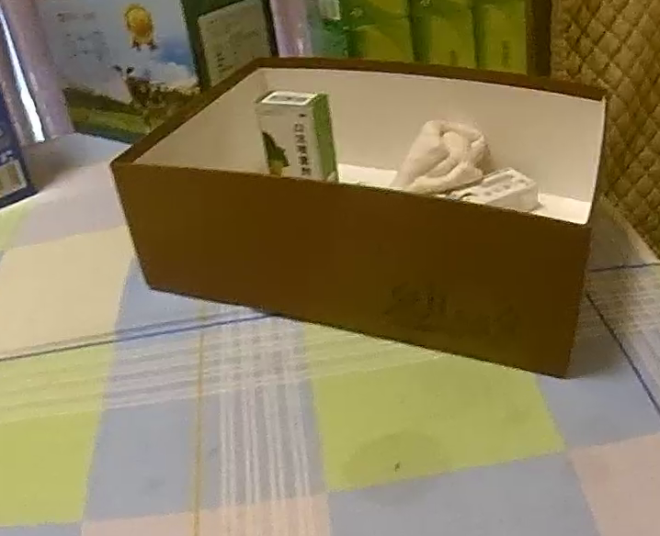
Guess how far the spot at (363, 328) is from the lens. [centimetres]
48.7
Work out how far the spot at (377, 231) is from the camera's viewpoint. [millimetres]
433
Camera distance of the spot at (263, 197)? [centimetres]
45.6
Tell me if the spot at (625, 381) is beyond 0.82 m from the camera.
no
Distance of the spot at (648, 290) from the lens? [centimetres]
51.3
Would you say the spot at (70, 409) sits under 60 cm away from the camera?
yes
